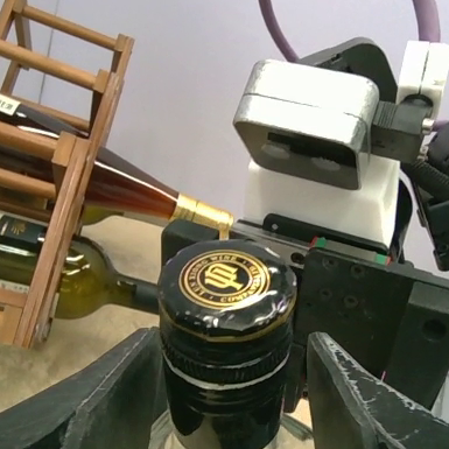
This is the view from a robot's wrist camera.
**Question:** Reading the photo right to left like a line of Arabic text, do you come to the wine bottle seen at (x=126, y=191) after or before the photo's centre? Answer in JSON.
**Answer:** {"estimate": "after"}

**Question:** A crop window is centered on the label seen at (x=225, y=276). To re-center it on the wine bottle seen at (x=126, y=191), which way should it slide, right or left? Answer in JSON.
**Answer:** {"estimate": "left"}

